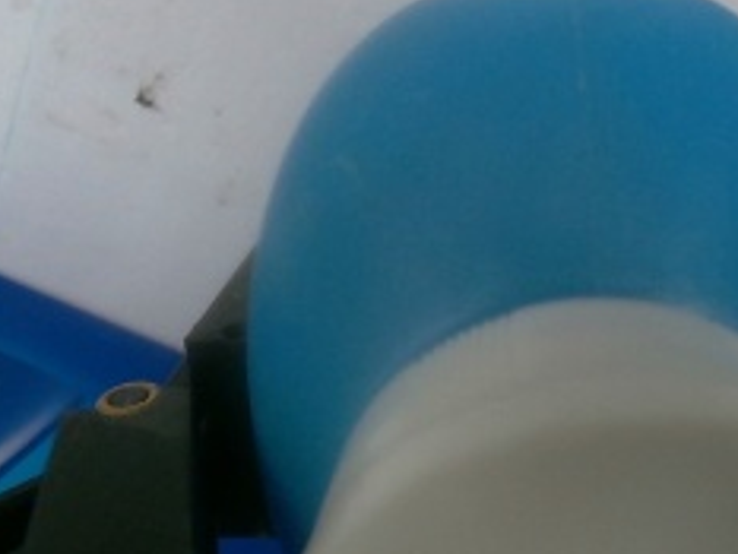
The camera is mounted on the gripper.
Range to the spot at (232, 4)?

approx. 22.8 cm

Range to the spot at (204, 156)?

approx. 24.8 cm

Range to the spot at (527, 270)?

approx. 7.5 cm

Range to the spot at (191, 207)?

approx. 25.5 cm

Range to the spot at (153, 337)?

approx. 27.4 cm

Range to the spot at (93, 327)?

approx. 26.4 cm

